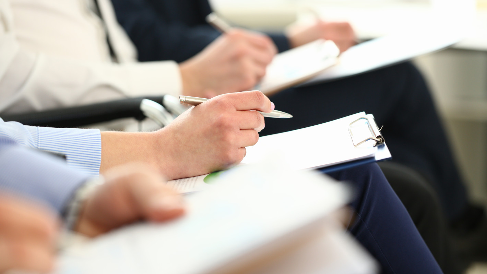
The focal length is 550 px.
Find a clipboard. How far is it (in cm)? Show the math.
Pixel: (329, 135)
Opposite edges: (169, 182), (381, 135)
Size in pixels = √((381 − 169)² + (182 − 135)²) = 217 px
True size ≈ 24.9 cm
Depth = focal length × true size ÷ size in pixels = 550 × 24.9 ÷ 217 = 63.1 cm
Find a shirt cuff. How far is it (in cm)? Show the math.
Pixel: (71, 146)
Opposite edges: (26, 126), (100, 158)
Size in pixels = √((100 − 26)² + (158 − 126)²) = 81 px
True size ≈ 9.4 cm
Depth = focal length × true size ÷ size in pixels = 550 × 9.4 ÷ 81 = 63.8 cm
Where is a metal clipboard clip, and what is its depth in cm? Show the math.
Pixel: (370, 133)
Opposite edges: (348, 124), (383, 137)
Size in pixels = √((383 − 348)² + (137 − 124)²) = 37 px
True size ≈ 4.2 cm
Depth = focal length × true size ÷ size in pixels = 550 × 4.2 ÷ 37 = 62.4 cm
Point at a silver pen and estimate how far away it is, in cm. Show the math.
Pixel: (200, 100)
Opposite edges: (179, 98), (292, 116)
Size in pixels = √((292 − 179)² + (116 − 98)²) = 114 px
True size ≈ 13.9 cm
Depth = focal length × true size ÷ size in pixels = 550 × 13.9 ÷ 114 = 67.1 cm
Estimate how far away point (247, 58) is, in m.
0.975
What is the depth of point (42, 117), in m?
0.753
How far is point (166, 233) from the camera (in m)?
0.424
